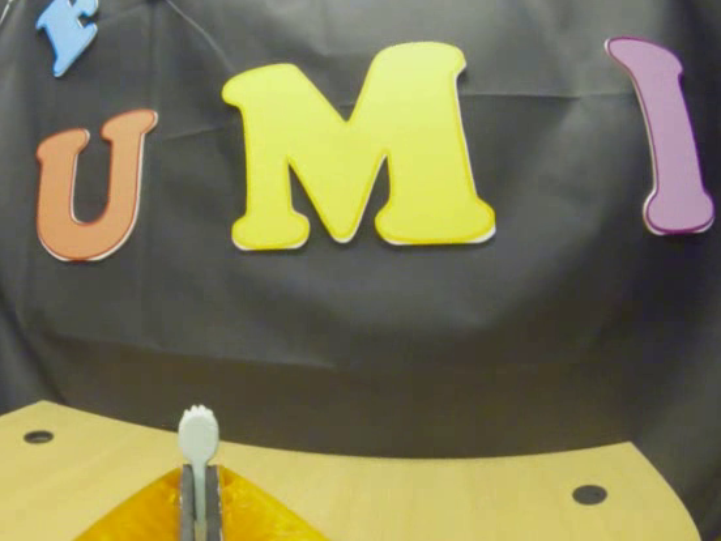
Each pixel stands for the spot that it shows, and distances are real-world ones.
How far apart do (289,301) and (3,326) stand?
65.9cm

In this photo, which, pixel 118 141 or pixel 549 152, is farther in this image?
pixel 118 141

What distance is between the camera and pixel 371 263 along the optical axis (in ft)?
1.799

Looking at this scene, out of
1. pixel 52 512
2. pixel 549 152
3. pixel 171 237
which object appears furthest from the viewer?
pixel 171 237

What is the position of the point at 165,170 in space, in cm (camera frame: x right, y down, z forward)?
(-30.9, -19.1, 61.4)

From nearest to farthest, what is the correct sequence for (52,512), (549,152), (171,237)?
1. (52,512)
2. (549,152)
3. (171,237)

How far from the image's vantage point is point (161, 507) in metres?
0.097

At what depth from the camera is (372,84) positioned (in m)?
0.554

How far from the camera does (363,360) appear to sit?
547 mm

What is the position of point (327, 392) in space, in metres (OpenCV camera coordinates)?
(-0.038, 0.190, 0.559)

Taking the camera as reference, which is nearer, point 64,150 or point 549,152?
point 549,152

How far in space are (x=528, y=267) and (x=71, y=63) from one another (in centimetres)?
101.2

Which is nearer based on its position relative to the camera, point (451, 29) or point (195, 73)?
point (451, 29)

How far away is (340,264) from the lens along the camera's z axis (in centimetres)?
55.5

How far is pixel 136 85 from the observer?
638 mm

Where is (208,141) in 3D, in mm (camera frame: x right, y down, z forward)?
(-227, -235, 603)

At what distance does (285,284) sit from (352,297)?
9.4cm

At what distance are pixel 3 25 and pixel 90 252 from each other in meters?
1.043

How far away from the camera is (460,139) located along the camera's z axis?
1.729 feet

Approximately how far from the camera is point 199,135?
606 millimetres

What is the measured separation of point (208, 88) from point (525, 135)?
50.1cm

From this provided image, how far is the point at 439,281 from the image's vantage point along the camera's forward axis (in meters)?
0.531

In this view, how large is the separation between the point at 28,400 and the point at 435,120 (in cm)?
96.3
